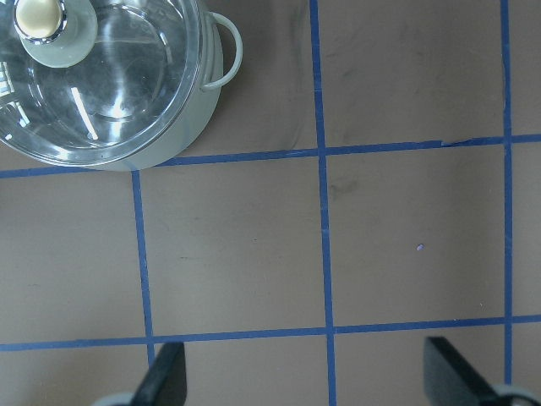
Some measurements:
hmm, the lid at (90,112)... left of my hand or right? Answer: Left.
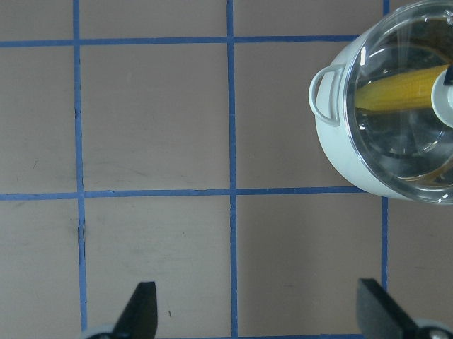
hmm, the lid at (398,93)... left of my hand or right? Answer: Right.
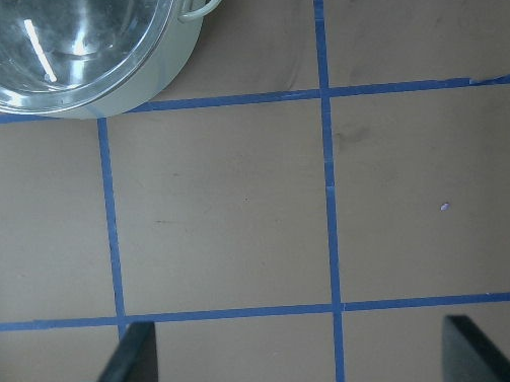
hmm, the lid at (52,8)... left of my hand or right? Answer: Left.
